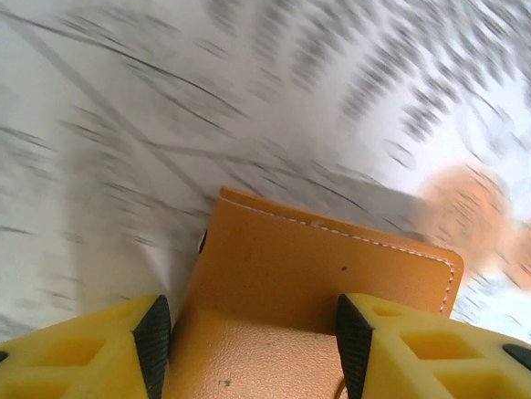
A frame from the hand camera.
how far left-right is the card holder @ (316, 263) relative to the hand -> I'd say 0.6 inches right.
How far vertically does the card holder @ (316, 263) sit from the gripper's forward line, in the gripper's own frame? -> I'd say 0.5 inches up.
